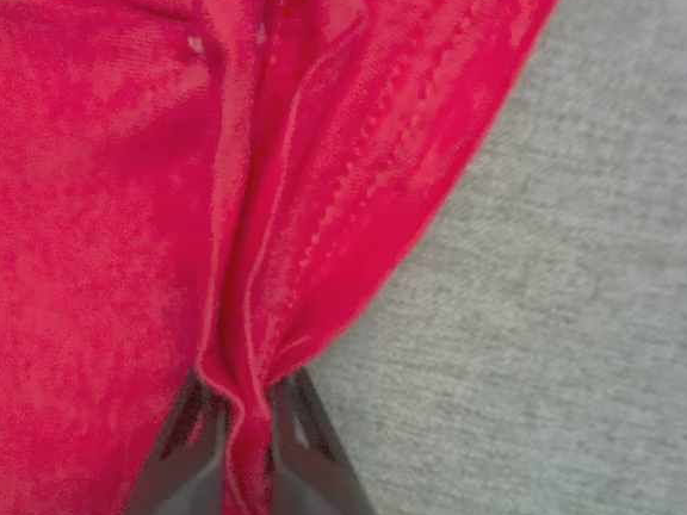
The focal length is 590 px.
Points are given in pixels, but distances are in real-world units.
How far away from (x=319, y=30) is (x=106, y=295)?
0.053 metres

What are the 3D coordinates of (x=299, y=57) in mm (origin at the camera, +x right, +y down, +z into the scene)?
(-7, -30, 92)

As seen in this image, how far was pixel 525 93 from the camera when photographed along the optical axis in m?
0.099

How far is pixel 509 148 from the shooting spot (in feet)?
0.323

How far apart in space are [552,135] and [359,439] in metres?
0.056

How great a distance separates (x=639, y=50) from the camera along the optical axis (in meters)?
0.101

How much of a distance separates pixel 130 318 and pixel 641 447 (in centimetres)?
8.4

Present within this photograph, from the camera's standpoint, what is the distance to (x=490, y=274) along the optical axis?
98 millimetres

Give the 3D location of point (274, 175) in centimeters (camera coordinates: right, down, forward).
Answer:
(-1.0, -1.2, 9.0)

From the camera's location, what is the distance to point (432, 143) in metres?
0.095

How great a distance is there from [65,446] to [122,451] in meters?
0.010

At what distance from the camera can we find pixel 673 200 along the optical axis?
0.101 m

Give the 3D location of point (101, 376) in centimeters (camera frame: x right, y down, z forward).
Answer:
(-4.0, 2.0, 9.1)

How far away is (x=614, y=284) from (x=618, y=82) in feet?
0.100

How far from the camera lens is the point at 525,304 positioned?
98 millimetres

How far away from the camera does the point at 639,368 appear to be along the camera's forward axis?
100mm

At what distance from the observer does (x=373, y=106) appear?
0.308ft
